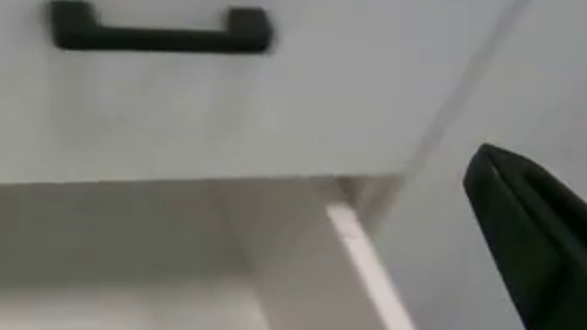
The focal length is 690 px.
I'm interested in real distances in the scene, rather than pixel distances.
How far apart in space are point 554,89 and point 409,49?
10.4cm

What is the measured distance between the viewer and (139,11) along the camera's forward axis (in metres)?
0.269

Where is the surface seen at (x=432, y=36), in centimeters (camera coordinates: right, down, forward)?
(6.2, -5.8, 33.7)

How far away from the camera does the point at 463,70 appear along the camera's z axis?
36.1 centimetres

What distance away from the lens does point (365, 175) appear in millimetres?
425

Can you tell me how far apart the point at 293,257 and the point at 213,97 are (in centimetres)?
21.1

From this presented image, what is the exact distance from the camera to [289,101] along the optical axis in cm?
33.5

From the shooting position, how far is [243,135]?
0.340 metres

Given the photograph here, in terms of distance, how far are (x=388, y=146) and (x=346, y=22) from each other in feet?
0.311

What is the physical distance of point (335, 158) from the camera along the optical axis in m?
0.380

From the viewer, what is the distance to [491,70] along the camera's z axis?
1.208 ft

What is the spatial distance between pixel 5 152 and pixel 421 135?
216 millimetres

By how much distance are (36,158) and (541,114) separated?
27.3cm

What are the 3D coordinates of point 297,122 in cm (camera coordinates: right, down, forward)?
(0.1, -2.0, 34.6)

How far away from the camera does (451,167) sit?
0.419 m

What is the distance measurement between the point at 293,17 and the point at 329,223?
0.602 feet

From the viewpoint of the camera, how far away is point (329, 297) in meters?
0.462

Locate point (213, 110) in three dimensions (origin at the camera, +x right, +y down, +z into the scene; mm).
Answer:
(-37, -25, 320)
